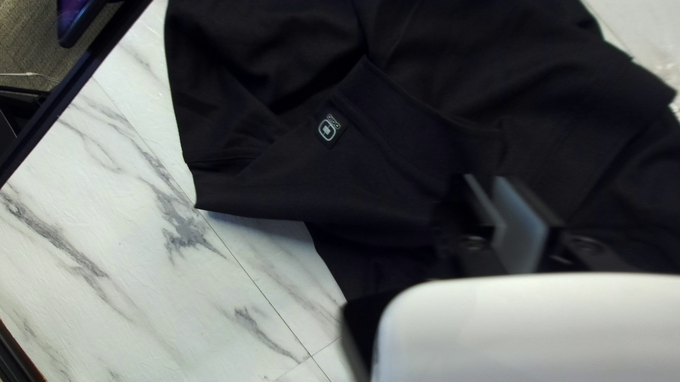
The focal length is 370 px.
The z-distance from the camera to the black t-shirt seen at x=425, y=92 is 23cm.
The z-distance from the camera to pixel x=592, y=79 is 21cm.
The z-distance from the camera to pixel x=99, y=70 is 32cm.
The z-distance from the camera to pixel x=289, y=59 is 25cm.
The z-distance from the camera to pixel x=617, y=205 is 22cm.
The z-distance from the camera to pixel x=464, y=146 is 23cm.
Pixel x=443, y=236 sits 13cm from the camera.
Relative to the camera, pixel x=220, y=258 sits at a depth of 32cm.
